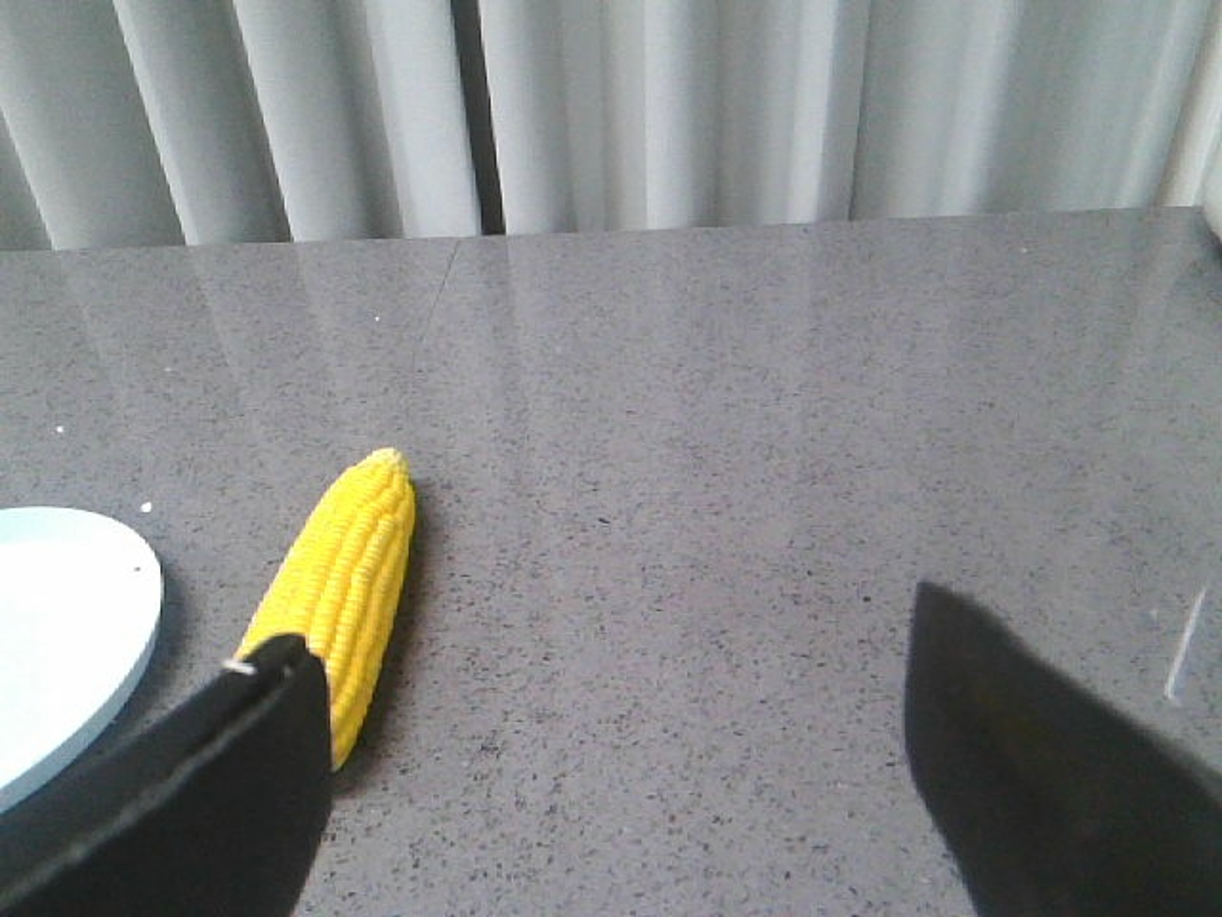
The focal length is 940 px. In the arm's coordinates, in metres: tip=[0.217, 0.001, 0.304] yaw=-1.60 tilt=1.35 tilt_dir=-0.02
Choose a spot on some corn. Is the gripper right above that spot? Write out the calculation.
Corn: at (346, 583)
Where the gripper would land: below the image
Offset right in the image ≈ -0.116 m
Offset up in the image ≈ 0.191 m
Image right, in the arm's axes = (cos(yaw), sin(yaw)) = (cos(-1.60), sin(-1.60)) = (-0.029, -1.000)
Image up, in the arm's axes = (-sin(yaw), cos(yaw)) = (1.000, -0.029)
Move = offset right · image right + offset up · image up = -0.116 · (-0.029, -1.000) + 0.191 · (1.000, -0.029) = (0.194, 0.110) m
Goal = tip + move = (0.217, 0.001) + (0.194, 0.110) = (0.411, 0.111) m
Distance to move = √(0.194² + 0.110²) = 0.223 m
Lined up (within 0.02 m)? 0.223 ≥ 0.02, so no
